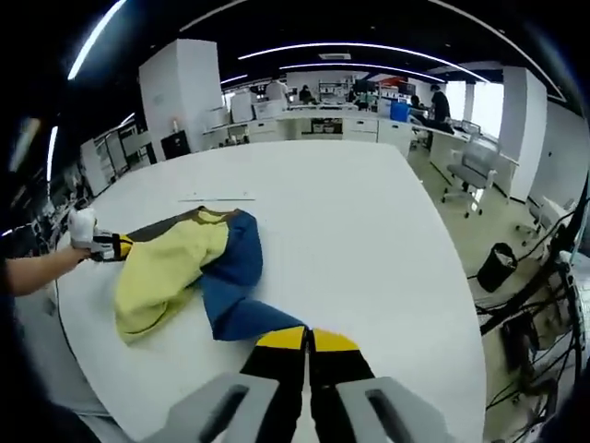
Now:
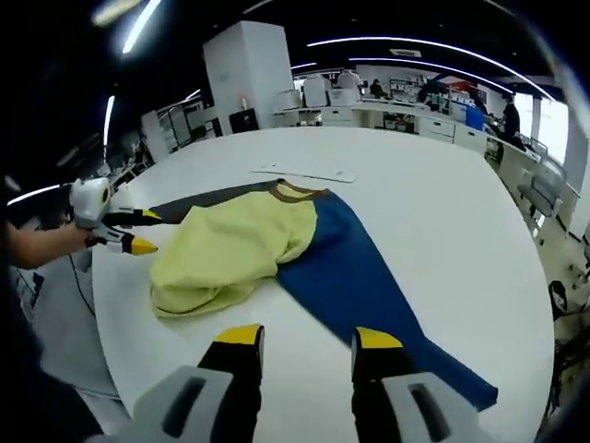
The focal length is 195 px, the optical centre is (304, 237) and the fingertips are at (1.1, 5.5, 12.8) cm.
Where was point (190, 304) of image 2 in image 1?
[148, 320]
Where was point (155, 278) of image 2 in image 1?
[120, 306]
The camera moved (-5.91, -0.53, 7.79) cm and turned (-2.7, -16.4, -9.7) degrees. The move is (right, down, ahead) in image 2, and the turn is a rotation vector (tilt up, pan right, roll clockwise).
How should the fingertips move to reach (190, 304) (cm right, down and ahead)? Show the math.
In image 1: (148, 320)
Lens distortion: too large to triangulate
Depth by eye: about 19.6 cm
Right of the camera: about -13.8 cm
Down from the camera: about 8.0 cm
From the fingertips = (right, down, depth) - fingertips = (-13.8, 8.0, 19.6) - (1.1, 5.5, 12.8) = (-14.9, 2.5, 6.8) cm
Between the fingers? no
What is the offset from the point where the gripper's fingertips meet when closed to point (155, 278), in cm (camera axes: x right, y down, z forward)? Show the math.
In image 1: (120, 306)
Lens distortion: too large to triangulate
Depth by eye: about 18.6 cm
Right of the camera: about -18.5 cm
Down from the camera: about 5.0 cm
From the fingertips = (right, down, depth) - fingertips = (-18.5, 5.0, 18.6) - (1.1, 5.5, 12.8) = (-19.6, -0.5, 5.8) cm
Between the fingers? no
